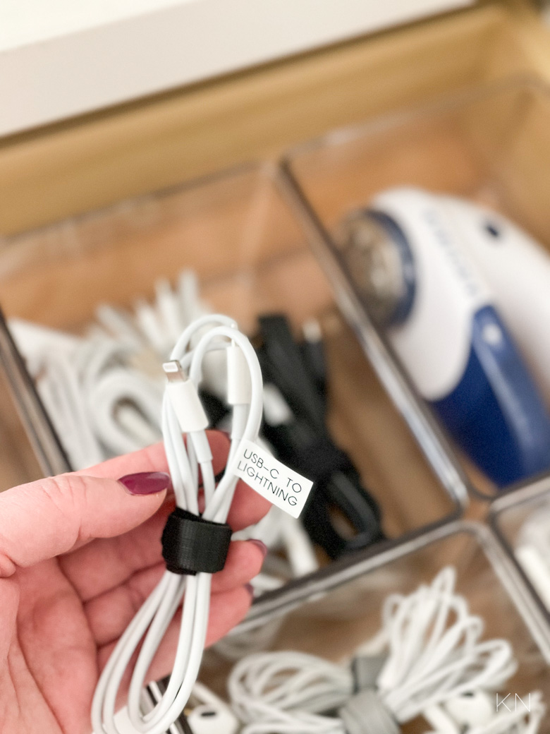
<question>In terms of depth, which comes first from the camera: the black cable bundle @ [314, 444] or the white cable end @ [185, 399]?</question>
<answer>Should be the white cable end.</answer>
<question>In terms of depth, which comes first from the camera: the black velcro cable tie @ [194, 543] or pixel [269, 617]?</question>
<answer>Should be the black velcro cable tie @ [194, 543].</answer>
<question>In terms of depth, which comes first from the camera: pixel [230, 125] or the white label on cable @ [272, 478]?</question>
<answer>Should be the white label on cable @ [272, 478].</answer>
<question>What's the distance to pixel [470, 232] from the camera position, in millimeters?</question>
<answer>435 millimeters from the camera.</answer>
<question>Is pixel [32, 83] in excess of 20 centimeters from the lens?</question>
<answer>yes</answer>
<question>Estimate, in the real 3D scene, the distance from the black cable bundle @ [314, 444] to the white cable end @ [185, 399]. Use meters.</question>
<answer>Best guess: 0.123 meters.</answer>
